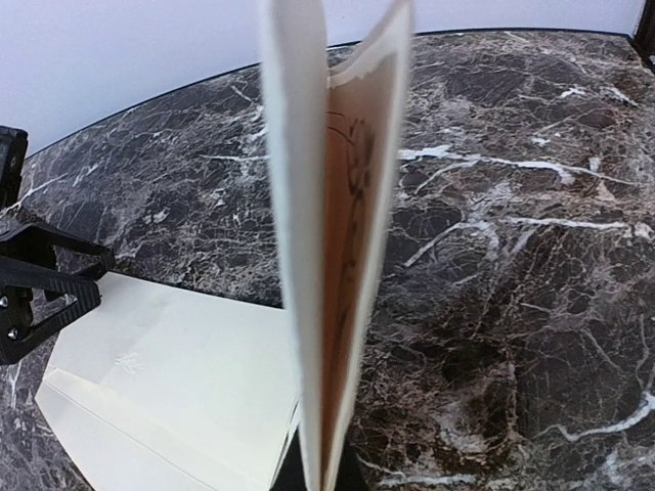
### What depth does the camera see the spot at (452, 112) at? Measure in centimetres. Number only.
22.8

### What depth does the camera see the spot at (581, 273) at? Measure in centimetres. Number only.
15.8

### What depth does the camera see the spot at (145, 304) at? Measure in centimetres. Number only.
22.8

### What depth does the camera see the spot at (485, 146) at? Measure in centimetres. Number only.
20.9

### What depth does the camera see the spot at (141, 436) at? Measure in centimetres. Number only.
18.4

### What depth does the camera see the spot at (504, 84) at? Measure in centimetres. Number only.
22.7

